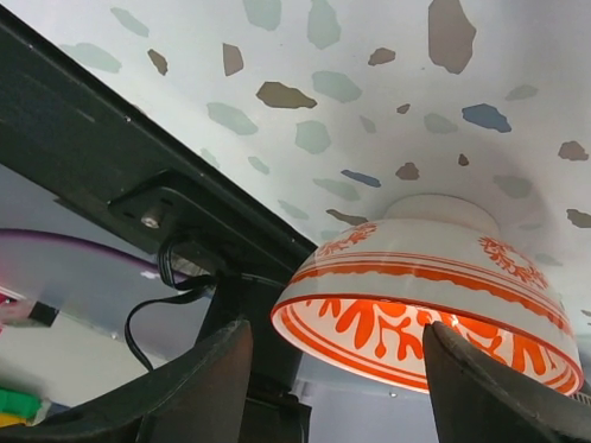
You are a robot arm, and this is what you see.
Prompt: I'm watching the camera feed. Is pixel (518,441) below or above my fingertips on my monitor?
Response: below

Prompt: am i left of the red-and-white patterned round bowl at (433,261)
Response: yes

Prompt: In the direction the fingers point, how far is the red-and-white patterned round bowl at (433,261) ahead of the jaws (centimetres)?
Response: 0.8 cm

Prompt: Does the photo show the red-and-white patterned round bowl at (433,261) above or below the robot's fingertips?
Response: above

